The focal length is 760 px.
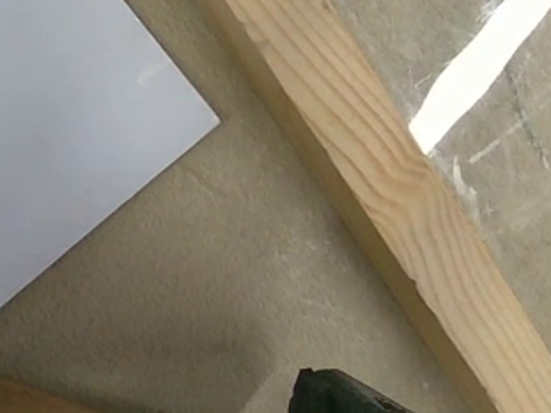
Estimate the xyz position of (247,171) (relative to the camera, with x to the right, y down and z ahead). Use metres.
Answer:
(-0.006, -0.007, 0.158)

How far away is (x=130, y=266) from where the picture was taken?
0.503 feet

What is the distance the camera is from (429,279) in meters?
0.157

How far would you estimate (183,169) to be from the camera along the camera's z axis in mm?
154

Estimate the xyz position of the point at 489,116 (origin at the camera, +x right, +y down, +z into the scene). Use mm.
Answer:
(43, -18, 171)

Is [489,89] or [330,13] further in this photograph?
[489,89]

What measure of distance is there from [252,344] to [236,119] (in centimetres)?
4.8

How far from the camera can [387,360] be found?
17.5cm

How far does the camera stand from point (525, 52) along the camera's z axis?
0.171m

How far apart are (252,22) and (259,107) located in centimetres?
2.0

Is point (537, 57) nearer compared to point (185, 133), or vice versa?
point (185, 133)

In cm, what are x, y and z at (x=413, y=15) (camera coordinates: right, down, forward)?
(2.6, -3.7, 16.2)

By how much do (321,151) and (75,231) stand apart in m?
0.050

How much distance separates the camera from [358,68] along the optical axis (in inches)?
5.85

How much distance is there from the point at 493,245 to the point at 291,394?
54mm

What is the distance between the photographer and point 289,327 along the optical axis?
0.166 meters

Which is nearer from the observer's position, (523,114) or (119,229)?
(119,229)

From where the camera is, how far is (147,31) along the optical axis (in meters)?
0.146

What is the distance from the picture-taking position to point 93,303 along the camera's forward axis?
15.2 cm

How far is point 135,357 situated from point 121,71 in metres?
0.059

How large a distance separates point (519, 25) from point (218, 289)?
0.081 m
